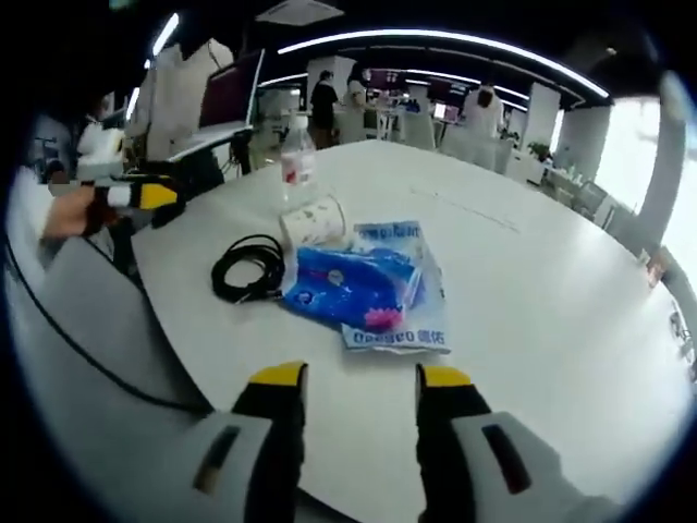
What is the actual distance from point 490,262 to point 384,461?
32.7 centimetres

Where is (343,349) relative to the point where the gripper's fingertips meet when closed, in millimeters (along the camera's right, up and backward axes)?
(-25, -27, -86)

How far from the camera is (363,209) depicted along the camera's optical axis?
43.7 centimetres

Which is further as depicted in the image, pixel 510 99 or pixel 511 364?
pixel 510 99

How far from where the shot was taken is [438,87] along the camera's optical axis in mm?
2343

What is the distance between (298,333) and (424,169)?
692 millimetres

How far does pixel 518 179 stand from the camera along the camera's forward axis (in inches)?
94.47

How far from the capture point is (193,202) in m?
0.467

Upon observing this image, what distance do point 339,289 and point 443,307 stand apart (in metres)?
0.120

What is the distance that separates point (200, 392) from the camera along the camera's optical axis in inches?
6.10

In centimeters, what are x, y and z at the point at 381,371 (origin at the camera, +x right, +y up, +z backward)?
(2.2, -9.9, -19.7)

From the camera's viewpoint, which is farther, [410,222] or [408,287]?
[410,222]

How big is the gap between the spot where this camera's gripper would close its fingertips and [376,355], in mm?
89

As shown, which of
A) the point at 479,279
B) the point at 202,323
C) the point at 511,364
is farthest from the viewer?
the point at 479,279

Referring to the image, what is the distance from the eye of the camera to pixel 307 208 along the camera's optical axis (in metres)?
0.305

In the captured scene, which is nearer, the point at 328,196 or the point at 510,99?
the point at 328,196

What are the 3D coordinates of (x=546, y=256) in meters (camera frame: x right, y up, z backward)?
(0.400, 0.018, -0.366)

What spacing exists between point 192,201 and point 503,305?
2.306 ft

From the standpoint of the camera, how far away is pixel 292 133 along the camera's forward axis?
317mm

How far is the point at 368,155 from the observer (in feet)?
2.642

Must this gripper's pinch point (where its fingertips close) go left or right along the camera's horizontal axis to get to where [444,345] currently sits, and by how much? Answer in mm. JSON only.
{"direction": "right", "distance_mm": 73}

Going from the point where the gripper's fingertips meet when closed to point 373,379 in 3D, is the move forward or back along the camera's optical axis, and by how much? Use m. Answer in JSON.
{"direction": "forward", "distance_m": 0.062}

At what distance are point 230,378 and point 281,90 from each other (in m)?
5.928

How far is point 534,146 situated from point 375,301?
3610mm

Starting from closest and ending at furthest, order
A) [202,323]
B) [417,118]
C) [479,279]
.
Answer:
[202,323], [479,279], [417,118]

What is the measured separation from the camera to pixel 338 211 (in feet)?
1.029

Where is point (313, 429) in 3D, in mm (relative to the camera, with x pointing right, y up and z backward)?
(-37, -135, -150)
